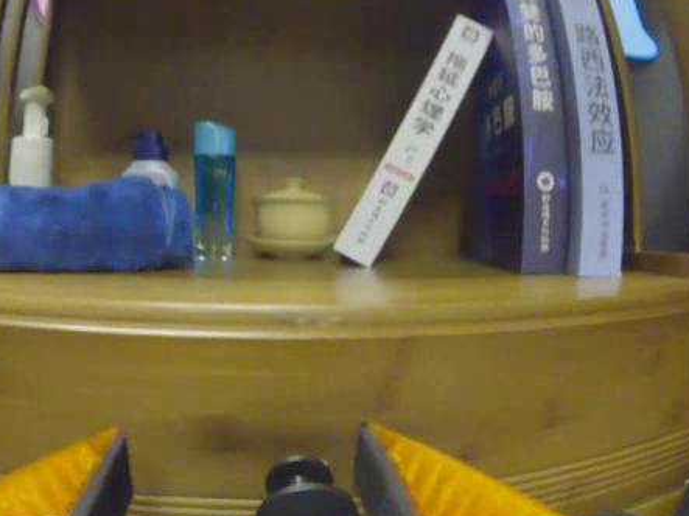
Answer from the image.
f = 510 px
Is the round dark knob at 305,509 less than 33cm away from where the picture was taken? -> Yes.
How far back from the lens is the pump bottle at 31,140? -> Its depth is about 41.0cm.
Estimate the camera's range to the blue bottle at 215,190. -> It's 46.3cm away.
Depth estimate for the small lidded jar at 294,219, please. -> About 44.9cm from the camera.
Compute the norm of the vector from pixel 473,187 to the blue bottle at 215,190. -> Roughly 25.2cm in a straight line.
Report the depth value at pixel 473,187. -> 49.2cm or so.
Find the distance between the folded blue towel at 62,227 and the camera. -> Its depth is about 27.5cm.
